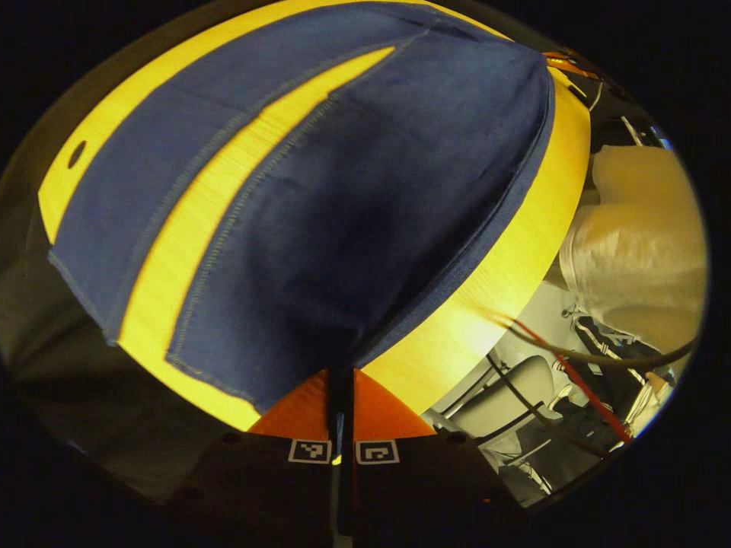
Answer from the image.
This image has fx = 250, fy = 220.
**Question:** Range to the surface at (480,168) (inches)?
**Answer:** 7.2 inches

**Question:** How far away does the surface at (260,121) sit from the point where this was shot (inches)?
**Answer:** 6.3 inches

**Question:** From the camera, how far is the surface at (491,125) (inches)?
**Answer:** 6.9 inches

